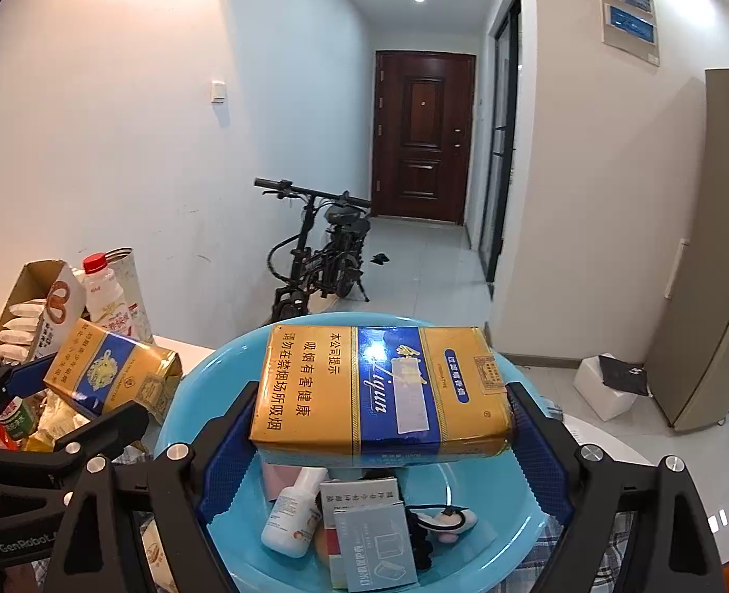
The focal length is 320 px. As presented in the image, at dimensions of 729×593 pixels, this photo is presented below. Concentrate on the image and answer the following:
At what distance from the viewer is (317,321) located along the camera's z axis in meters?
0.34

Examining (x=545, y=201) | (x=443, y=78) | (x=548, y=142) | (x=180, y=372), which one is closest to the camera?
(x=180, y=372)

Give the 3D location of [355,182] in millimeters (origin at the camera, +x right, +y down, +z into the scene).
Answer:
(-102, -1174, 3203)

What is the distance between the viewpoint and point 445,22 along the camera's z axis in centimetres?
244.9

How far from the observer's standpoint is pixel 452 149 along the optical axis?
341.5 cm

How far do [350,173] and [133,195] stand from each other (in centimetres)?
244.9

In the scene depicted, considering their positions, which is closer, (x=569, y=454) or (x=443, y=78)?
(x=569, y=454)

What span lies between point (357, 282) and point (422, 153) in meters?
2.25

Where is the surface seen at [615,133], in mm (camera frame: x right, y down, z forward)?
(1035, -690, 916)

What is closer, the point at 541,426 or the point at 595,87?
the point at 541,426

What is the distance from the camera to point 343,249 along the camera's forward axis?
179.9 centimetres

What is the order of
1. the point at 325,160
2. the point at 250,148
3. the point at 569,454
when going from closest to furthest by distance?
the point at 569,454 → the point at 250,148 → the point at 325,160

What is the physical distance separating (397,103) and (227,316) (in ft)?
10.50

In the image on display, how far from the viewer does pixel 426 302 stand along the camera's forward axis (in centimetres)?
212.7

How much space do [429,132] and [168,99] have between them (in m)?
3.21

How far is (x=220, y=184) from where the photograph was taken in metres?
1.21

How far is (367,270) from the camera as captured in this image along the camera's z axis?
8.485 feet

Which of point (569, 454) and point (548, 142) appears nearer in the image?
point (569, 454)

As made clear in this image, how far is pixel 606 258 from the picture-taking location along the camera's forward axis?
1.16 metres

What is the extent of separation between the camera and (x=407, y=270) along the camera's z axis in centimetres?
260.6

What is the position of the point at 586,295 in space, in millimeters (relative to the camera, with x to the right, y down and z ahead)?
(1045, -2, 1270)

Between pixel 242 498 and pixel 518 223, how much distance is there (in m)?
1.37

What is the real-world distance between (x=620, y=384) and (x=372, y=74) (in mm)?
3796
